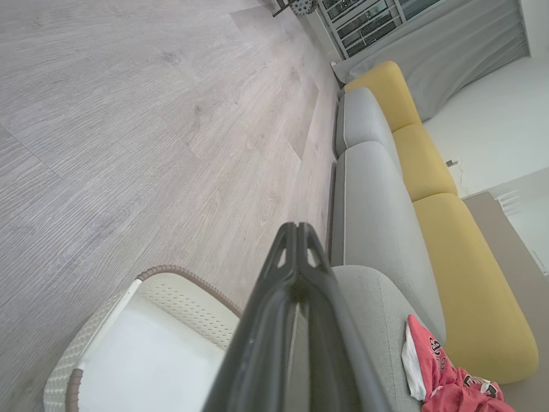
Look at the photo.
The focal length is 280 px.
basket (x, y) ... (179,292)
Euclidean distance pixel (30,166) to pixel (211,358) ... 45.1 cm
